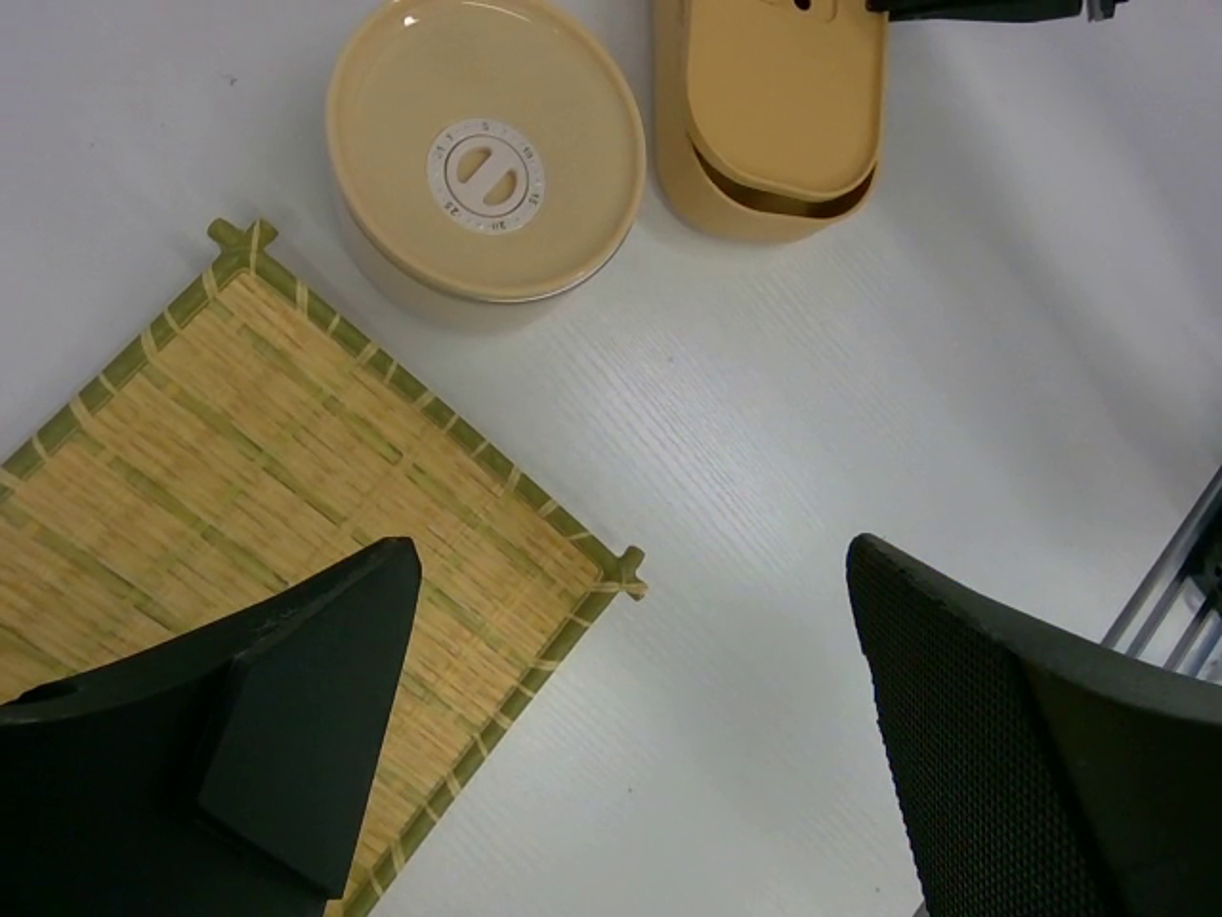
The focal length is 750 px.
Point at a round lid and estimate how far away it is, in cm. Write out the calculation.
Pixel: (485, 138)
Opposite edges: (331, 150), (644, 150)
Span in the image = 644 − 331 = 313 px
Physical span ≈ 11.3 cm
Distance from the camera = focal length × physical span / span in the image = 750 × 11.3 / 313 = 27.1 cm
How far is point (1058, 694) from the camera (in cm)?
7.5
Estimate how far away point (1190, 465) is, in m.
0.48
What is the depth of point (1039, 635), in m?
0.09
